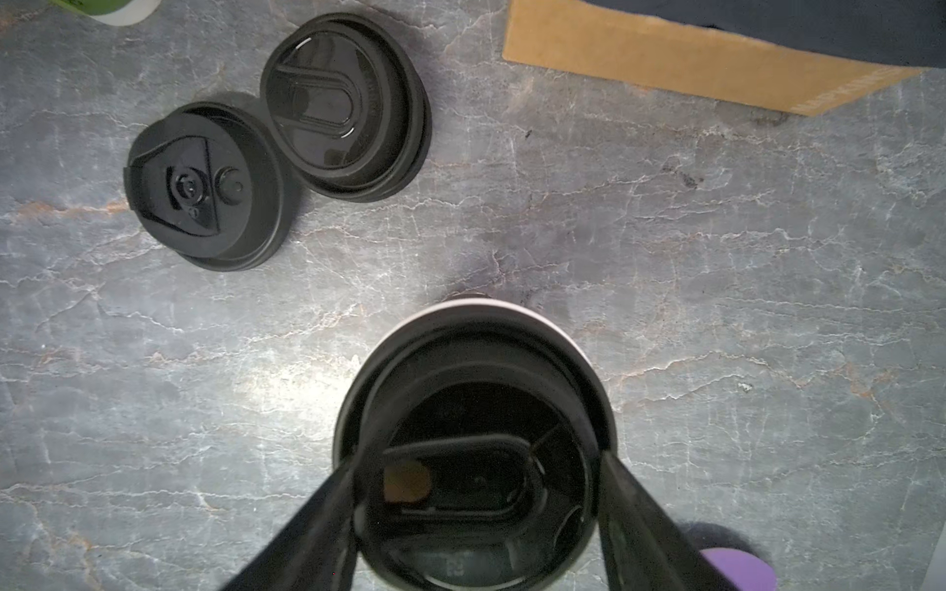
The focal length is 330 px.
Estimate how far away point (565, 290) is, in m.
0.220
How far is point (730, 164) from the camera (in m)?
0.216
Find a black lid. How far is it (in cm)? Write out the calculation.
Location: (208, 177)
Edge pixels: (145, 229), (277, 152)
Span in pixels = √((277 - 145)² + (229 - 152)²) = 153 px
True span ≈ 8.2 cm
Distance = focal length × true span / span in pixels = 330 × 8.2 / 153 = 17.7 cm
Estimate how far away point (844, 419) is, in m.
0.238
